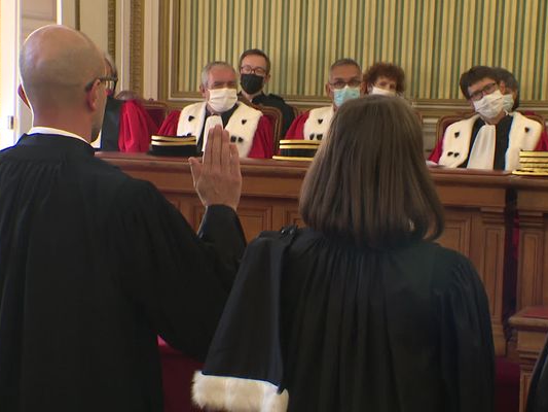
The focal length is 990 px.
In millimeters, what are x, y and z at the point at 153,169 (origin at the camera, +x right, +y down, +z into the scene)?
(-531, -161, 4352)

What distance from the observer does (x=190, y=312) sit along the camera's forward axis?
2573mm

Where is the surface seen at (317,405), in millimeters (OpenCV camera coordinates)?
(98, 450, 2236)

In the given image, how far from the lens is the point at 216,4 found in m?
9.59

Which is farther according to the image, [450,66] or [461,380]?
[450,66]

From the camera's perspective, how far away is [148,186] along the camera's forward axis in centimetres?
254

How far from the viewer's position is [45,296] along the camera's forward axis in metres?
2.50

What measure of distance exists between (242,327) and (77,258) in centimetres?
48

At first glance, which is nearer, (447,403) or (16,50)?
(447,403)

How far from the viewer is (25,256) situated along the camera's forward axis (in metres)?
2.51

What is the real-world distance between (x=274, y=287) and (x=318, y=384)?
0.79 ft

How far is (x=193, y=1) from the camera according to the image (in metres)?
9.67

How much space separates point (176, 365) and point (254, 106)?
4.72m

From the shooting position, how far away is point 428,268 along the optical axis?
220cm

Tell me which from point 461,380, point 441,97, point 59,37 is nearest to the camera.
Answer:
point 461,380

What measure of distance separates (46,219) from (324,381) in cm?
83

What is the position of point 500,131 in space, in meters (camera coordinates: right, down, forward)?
(1.72, -0.57, 7.54)

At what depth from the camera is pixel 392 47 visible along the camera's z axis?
29.7ft

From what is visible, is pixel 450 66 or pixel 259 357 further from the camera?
pixel 450 66

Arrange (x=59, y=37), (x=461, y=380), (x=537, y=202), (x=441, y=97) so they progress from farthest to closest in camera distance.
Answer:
(x=441, y=97)
(x=537, y=202)
(x=59, y=37)
(x=461, y=380)

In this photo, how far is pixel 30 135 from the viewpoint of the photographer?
261 cm

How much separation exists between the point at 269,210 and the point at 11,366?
1.85 m

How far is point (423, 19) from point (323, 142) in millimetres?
6949
